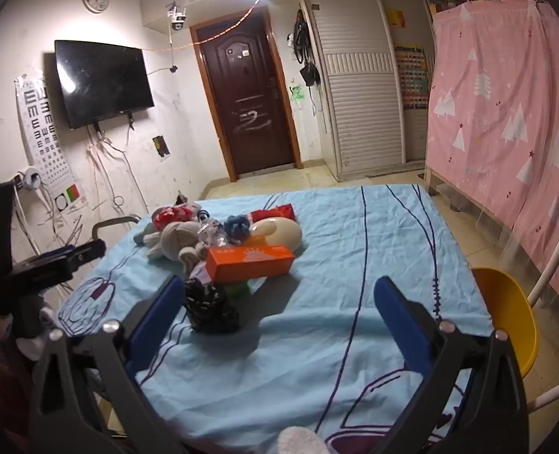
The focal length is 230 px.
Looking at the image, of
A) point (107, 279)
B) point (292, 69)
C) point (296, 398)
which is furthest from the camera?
point (292, 69)

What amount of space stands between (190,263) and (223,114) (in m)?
2.59

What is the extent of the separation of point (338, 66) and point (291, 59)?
0.72 m

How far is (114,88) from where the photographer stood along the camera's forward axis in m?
0.98

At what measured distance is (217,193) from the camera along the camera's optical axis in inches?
101.71

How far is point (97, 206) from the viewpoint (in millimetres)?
958

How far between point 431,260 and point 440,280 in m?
0.03

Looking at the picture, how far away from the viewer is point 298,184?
2.33 m

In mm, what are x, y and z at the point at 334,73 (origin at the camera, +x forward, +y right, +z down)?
(1621, 476, -1315)

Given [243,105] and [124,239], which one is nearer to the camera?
[124,239]

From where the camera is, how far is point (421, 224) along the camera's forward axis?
26.2cm

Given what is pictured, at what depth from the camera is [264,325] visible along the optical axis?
7.51 inches

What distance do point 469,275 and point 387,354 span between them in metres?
0.13

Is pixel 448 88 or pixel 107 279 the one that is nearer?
pixel 107 279

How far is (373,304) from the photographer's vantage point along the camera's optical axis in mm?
193

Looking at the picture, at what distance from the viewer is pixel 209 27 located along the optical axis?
5.799ft

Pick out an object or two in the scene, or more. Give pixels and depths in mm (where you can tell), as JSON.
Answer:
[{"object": "orange box", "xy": [250, 263], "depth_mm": 214}, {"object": "crumpled black plastic bag", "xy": [211, 309], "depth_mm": 178}, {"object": "yellow chair", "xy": [509, 317]}, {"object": "pink sheet", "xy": [498, 112]}]

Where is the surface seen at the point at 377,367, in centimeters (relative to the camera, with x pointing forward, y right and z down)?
(14.0, 7.4, 10.9)
